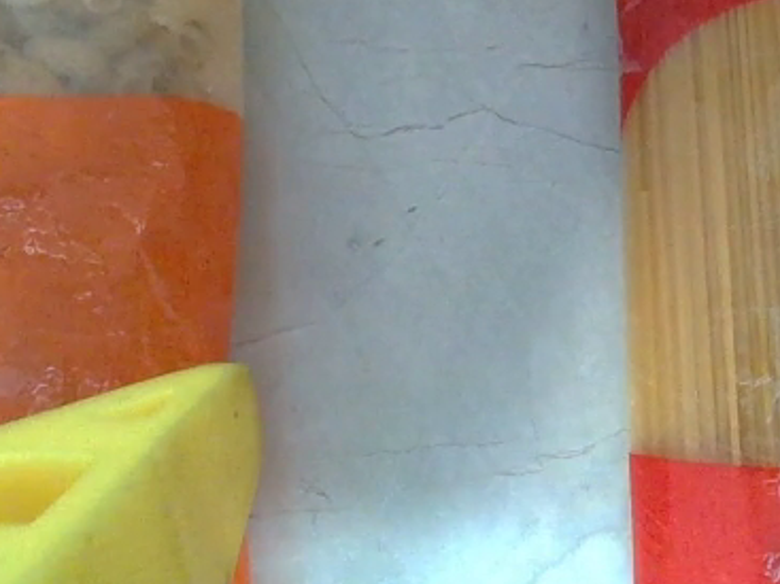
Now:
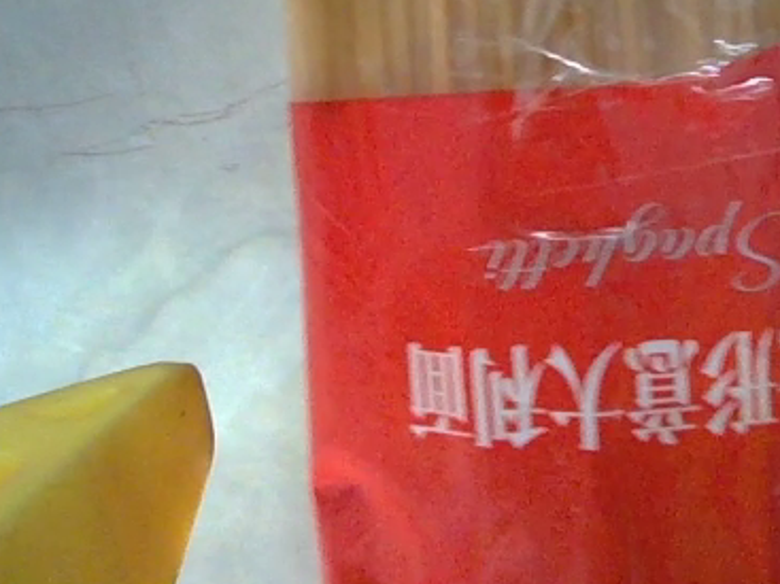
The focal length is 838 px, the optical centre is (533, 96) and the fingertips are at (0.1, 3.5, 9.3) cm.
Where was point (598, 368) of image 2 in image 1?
out of view
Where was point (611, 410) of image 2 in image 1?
out of view
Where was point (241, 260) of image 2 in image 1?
[589, 545]
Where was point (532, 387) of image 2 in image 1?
out of view
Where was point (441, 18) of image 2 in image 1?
[736, 423]
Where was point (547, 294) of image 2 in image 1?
out of view
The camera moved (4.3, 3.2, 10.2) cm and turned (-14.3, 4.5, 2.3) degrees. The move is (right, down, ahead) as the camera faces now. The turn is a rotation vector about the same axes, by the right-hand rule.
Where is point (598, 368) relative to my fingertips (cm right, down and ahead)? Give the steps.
Same point in image 1: out of view, so can't triangulate
Depth by eye ≈ 9.3 cm
Right of the camera = (x - centre x) * depth / focal length = (598 - 533) * 9.3 / 838 = 0.7 cm
Down from the camera = (y - centre y) * depth / focal length = (368 - 96) * 9.3 / 838 = 3.0 cm
Offset = (right, down, depth) - fingertips = (0.7, 3.0, 9.3) - (0.1, 3.5, 9.3) = (0.6, -0.5, 0.0) cm
Between the fingers? yes
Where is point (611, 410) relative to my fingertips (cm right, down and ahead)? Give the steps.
Same point in image 1: out of view, so can't triangulate
Depth by eye ≈ 9.3 cm
Right of the camera = (x - centre x) * depth / focal length = (611 - 533) * 9.3 / 838 = 0.9 cm
Down from the camera = (y - centre y) * depth / focal length = (410 - 96) * 9.3 / 838 = 3.5 cm
Offset = (right, down, depth) - fingertips = (0.9, 3.5, 9.3) - (0.1, 3.5, 9.3) = (0.8, 0.0, 0.0) cm
Between the fingers? yes
